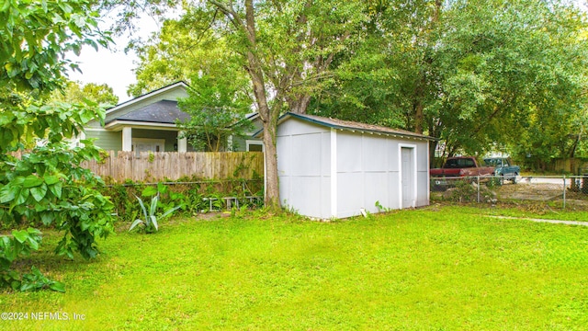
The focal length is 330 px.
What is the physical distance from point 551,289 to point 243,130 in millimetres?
10093

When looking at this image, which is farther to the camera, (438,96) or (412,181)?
(438,96)

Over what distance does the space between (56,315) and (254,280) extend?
6.86 feet

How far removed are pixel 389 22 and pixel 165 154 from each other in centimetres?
941

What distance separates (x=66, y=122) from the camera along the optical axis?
316 cm

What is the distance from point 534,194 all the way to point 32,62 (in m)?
15.9

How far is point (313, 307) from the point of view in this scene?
3.51 m

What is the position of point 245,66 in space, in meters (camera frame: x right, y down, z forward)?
(-1.30, -2.67, 8.99)

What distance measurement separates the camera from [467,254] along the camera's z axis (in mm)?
5363

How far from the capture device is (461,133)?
15945 mm

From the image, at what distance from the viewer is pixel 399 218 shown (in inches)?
330

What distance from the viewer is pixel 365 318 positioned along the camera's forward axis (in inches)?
128

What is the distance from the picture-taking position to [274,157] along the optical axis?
30.3ft

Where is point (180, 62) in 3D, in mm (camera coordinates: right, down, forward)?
(-7797, -7103, 22891)

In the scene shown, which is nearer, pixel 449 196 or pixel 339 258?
pixel 339 258

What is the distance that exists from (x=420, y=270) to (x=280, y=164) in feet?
18.4

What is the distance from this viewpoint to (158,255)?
536cm

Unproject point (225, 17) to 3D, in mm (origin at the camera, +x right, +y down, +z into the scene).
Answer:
(-2384, -5168, 11602)

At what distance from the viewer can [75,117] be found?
10.3 feet

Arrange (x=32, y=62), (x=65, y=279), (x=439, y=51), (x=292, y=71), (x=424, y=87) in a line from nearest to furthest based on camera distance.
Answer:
(x=32, y=62) → (x=65, y=279) → (x=292, y=71) → (x=439, y=51) → (x=424, y=87)

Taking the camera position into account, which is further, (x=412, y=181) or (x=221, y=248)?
(x=412, y=181)

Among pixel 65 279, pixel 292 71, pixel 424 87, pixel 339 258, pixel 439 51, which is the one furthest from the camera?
pixel 424 87

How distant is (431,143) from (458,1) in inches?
246
